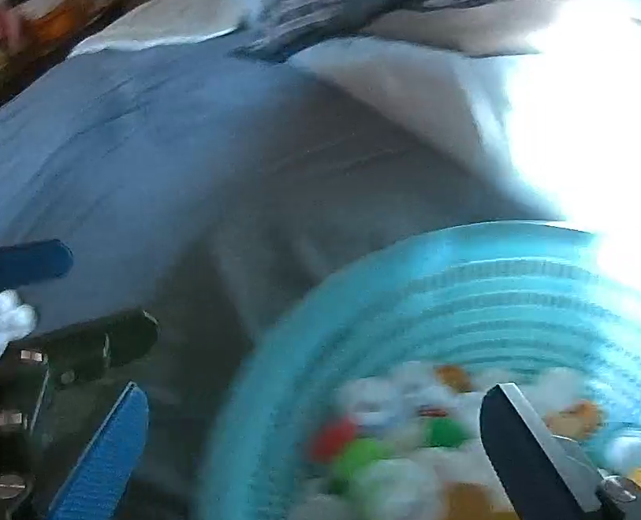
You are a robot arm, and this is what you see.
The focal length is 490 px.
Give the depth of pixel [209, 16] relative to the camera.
100.4 centimeters
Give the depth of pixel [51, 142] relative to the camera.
63.7 centimeters
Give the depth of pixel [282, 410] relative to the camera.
24.4 centimeters
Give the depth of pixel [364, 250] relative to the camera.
45.6 centimeters
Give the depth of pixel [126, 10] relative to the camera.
181.6 centimeters
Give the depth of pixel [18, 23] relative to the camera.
130.9 centimeters
